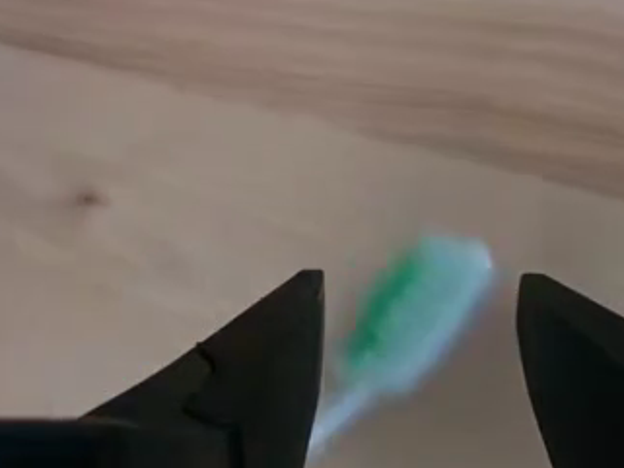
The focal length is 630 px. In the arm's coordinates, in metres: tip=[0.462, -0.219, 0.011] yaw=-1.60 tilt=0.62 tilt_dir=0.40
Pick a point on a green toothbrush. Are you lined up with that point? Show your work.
Green toothbrush: at (405, 321)
Going straight down, the gripper lands at: (432, 300)
Gap right in the picture ≈ -0.006 m
Gap up in the picture ≈ -0.004 m
Picture right, in the arm's axes = (cos(yaw), sin(yaw)) = (cos(-1.60), sin(-1.60)) = (-0.029, -1.000)
Picture up, in the arm's axes = (-sin(yaw), cos(yaw)) = (1.000, -0.029)
Move = gap right × picture right + gap up × picture up = -0.006 × (-0.029, -1.000) + (-0.004) × (1.000, -0.029) = (-0.004, 0.006) m
Target = tip + move = (0.462, -0.219) + (-0.004, 0.006) = (0.458, -0.213) m
Length of the move = √((-0.004)² + 0.006²) = 0.007 m
Lined up (within 0.02 m)? 0.007 < 0.02, so yes
